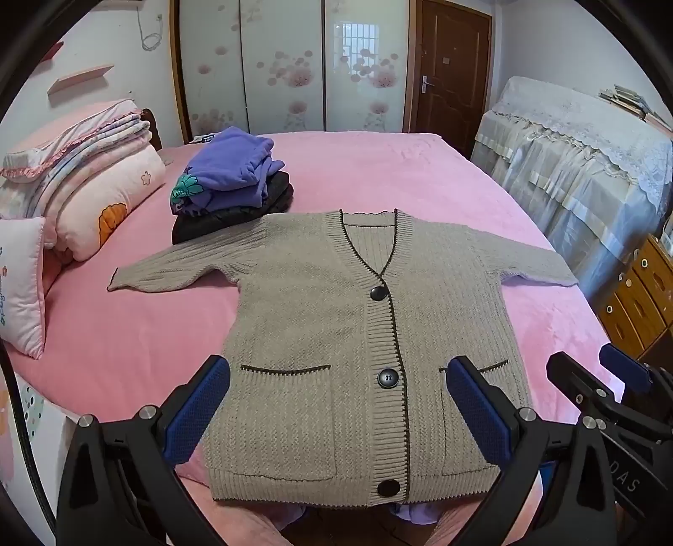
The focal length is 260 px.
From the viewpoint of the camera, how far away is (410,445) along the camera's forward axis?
0.919 feet

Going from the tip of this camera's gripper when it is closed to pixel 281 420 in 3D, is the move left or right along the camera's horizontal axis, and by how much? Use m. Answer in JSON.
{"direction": "left", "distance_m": 0.071}

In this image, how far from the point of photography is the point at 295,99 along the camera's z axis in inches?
70.29

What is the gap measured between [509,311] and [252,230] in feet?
1.899

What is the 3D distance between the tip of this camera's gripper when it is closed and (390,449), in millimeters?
237

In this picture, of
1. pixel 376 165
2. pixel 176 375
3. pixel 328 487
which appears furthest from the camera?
pixel 376 165

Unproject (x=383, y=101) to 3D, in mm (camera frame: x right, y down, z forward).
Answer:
(413, -1586, 1780)

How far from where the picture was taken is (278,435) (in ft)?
0.949

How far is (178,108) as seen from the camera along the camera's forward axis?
166.7 cm

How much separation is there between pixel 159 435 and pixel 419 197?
2.700ft

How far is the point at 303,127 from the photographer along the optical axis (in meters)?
1.980

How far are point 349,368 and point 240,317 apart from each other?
208mm

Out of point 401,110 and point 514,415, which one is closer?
point 514,415

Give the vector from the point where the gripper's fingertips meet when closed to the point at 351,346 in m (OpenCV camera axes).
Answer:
(0.025, 0.057, 0.252)

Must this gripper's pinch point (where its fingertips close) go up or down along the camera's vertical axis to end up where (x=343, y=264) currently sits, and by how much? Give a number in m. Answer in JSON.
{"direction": "up", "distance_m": 0.077}

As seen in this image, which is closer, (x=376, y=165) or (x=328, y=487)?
(x=328, y=487)

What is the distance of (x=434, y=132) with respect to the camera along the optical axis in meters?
2.455

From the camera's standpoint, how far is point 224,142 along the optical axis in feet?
1.923

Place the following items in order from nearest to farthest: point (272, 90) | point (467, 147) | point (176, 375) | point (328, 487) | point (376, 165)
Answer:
point (328, 487) < point (176, 375) < point (376, 165) < point (272, 90) < point (467, 147)

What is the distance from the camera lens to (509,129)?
1.209 m

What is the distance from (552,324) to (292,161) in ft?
3.579

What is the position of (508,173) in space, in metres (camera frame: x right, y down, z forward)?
(1.078, -0.702, 1.236)

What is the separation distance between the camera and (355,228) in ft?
2.003

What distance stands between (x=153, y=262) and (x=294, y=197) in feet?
1.491

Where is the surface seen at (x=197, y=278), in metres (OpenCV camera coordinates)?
(-0.289, -0.015, 0.488)

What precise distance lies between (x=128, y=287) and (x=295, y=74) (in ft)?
6.931

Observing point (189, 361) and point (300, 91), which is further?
point (300, 91)
